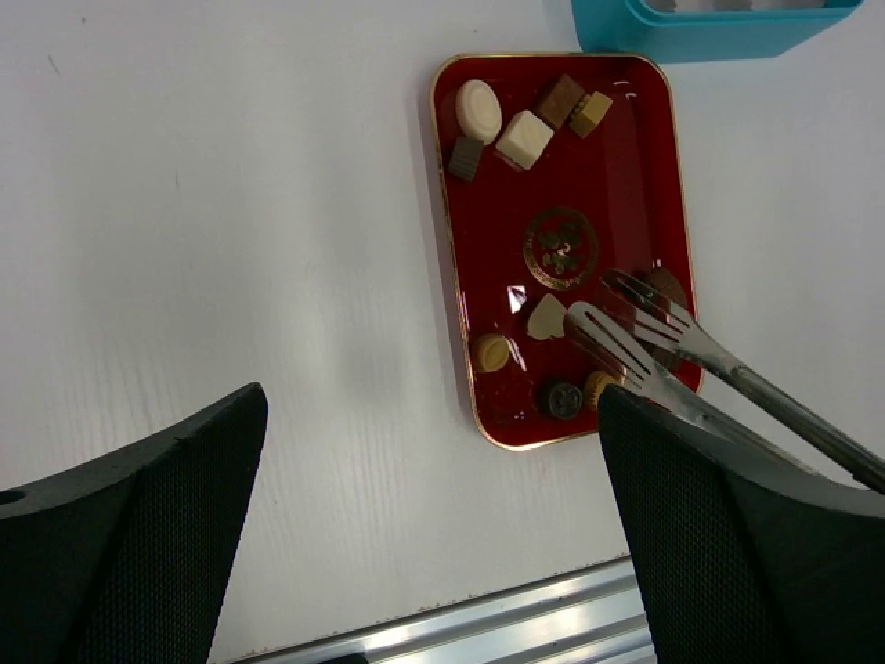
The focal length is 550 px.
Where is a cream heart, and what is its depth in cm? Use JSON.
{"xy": [548, 316], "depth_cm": 34.2}
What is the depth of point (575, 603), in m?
0.361
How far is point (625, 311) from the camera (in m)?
0.367
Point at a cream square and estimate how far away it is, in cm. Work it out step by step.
Pixel: (526, 139)
Edge pixels: (509, 163), (539, 118)
Span in pixels = √((539 − 509)² + (163 − 118)²) = 54 px
Actual span ≈ 3.2 cm
Distance = focal length × actual span ÷ span in pixels = 550 × 3.2 ÷ 54 = 32.6 cm
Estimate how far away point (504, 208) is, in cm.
34.6
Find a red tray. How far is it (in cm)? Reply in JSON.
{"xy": [622, 181], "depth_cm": 36.9}
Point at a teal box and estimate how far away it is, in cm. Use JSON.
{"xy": [692, 35], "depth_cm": 34.0}
